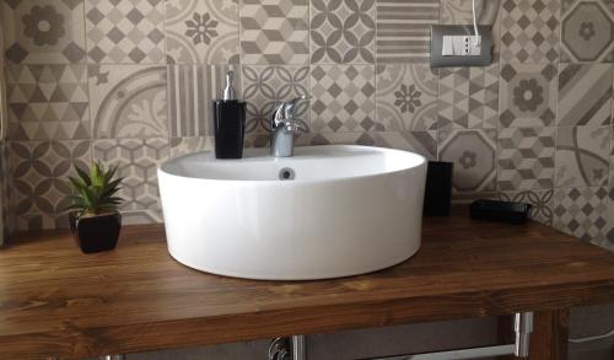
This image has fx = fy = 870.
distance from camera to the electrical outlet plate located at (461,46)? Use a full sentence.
The depth of the electrical outlet plate located at (461,46) is 1.76 metres.
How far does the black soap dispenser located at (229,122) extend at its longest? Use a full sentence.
Measured end to end, the black soap dispenser located at (229,122) is approximately 0.16 metres.
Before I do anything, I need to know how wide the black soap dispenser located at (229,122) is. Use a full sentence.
The breadth of the black soap dispenser located at (229,122) is about 0.06 metres.
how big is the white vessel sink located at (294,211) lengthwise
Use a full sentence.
The span of the white vessel sink located at (294,211) along its longest direction is 0.40 metres.
